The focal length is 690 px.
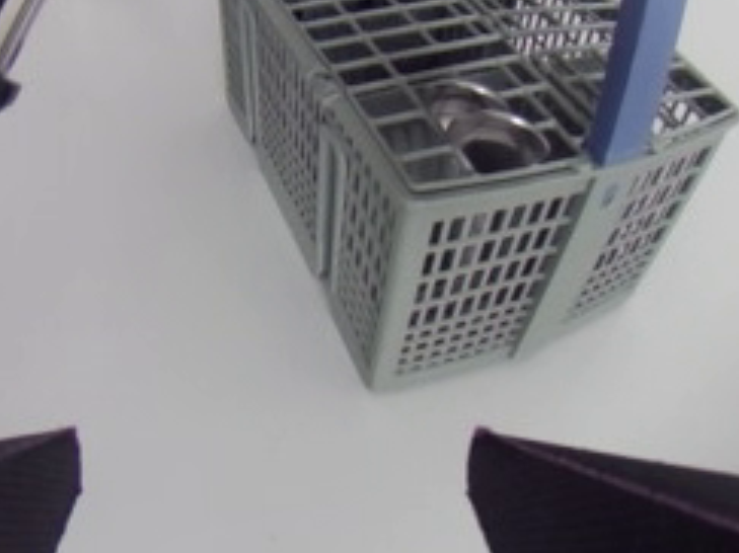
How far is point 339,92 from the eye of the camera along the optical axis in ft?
0.694

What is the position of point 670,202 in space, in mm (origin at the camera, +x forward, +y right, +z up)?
(252, 118, 28)

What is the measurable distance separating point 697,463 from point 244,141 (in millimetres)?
283

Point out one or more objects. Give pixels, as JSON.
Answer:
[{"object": "grey mesh cutlery basket", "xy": [402, 214]}]

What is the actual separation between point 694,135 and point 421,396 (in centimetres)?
15.0

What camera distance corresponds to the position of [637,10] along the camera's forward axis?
16.6cm

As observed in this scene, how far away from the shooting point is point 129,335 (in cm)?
28.9

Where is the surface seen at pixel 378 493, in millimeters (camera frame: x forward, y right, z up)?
(257, 5, -83)

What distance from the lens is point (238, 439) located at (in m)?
0.265

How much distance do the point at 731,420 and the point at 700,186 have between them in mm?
158

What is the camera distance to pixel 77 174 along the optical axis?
1.140 ft

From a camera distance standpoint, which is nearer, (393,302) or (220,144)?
(393,302)

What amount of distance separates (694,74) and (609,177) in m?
0.080

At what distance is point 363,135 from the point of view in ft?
0.668

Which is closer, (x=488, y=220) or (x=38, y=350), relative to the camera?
(x=488, y=220)

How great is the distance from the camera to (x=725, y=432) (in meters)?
0.284

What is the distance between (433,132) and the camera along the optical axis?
0.669ft

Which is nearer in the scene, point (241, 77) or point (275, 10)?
point (275, 10)
